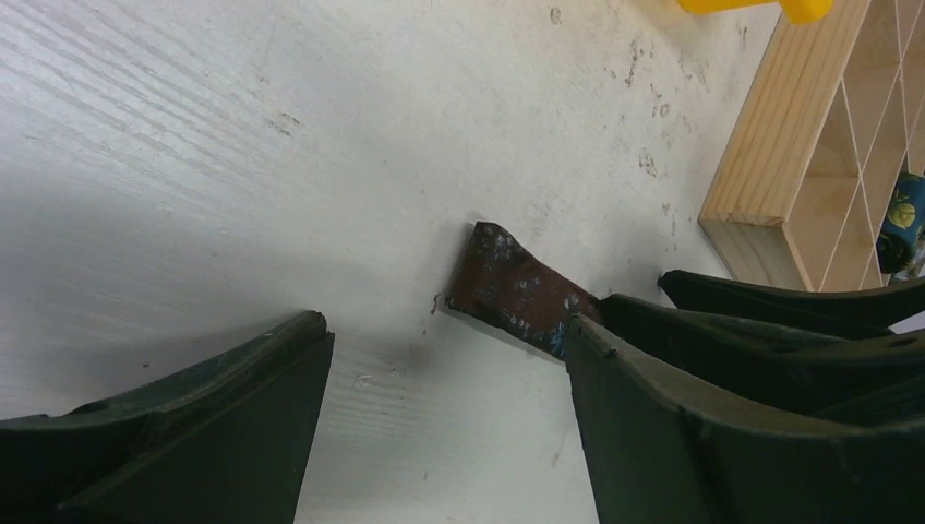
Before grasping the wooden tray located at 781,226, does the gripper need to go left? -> Nope.
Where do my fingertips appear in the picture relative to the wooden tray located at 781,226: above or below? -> Below.
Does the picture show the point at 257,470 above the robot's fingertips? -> Nope.
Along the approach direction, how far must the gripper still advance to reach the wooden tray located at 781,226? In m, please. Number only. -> 0.111
